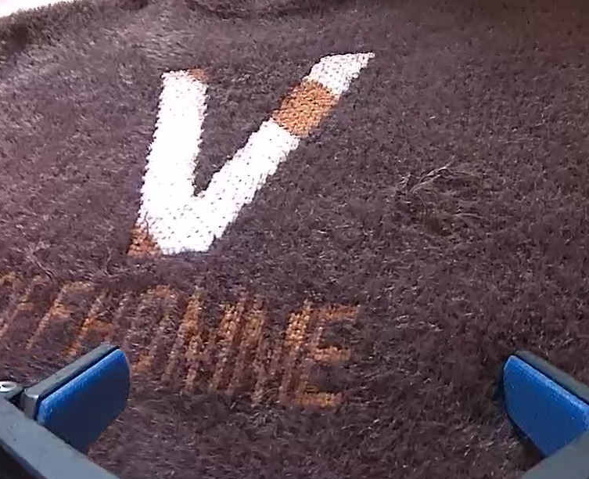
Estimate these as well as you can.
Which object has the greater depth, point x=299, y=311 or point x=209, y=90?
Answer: point x=209, y=90
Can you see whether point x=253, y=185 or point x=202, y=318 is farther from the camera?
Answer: point x=253, y=185
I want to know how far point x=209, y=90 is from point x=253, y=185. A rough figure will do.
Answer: 8 centimeters
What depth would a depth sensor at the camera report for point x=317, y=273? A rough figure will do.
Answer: 18 centimeters
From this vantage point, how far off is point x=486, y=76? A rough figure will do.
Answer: 23 centimeters
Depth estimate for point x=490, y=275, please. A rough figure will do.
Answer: 16 centimeters
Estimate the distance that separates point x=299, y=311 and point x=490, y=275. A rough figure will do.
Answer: 6 centimeters
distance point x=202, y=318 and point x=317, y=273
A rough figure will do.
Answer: 4 centimeters
